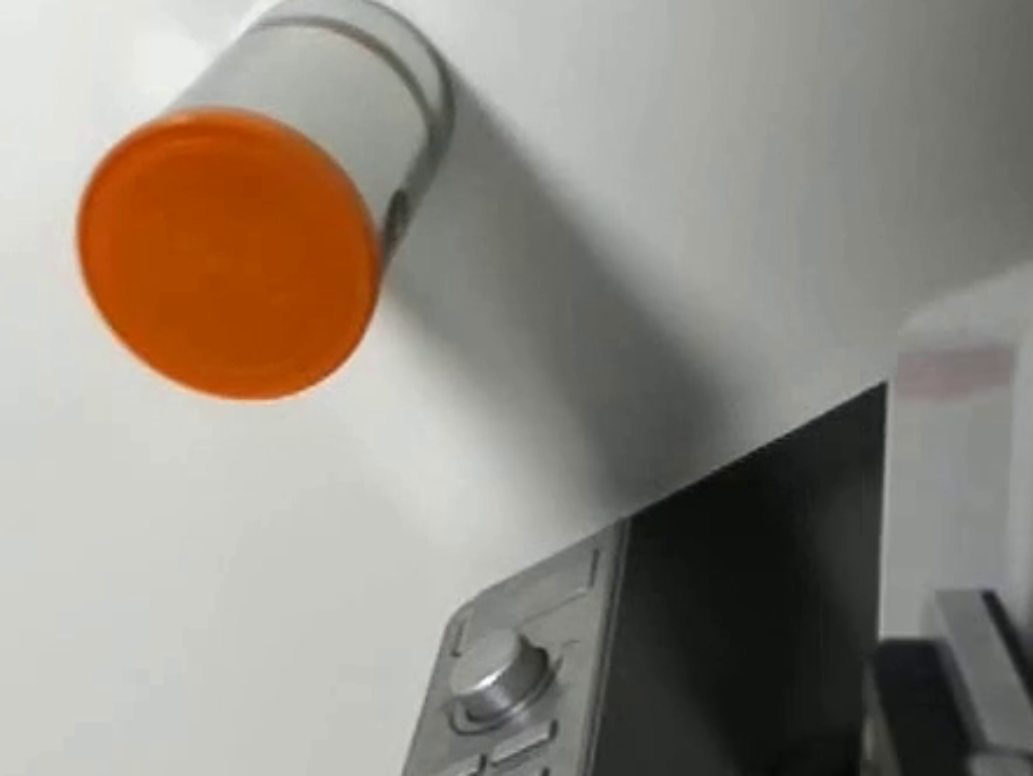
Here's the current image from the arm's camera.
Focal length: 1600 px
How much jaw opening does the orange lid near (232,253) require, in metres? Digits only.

0.075

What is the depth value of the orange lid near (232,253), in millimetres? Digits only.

403

